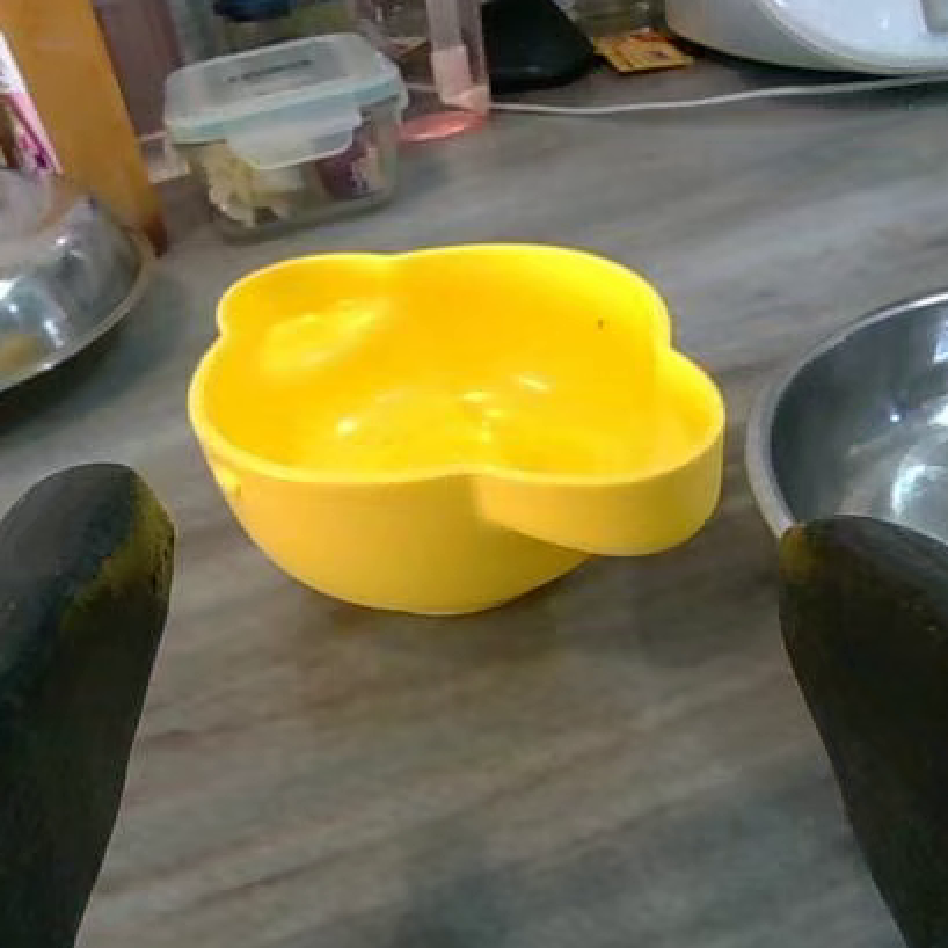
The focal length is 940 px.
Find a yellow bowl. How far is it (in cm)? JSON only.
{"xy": [455, 425], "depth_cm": 25.3}
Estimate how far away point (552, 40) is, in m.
0.585
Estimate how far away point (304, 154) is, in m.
0.413
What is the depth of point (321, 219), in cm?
45.4
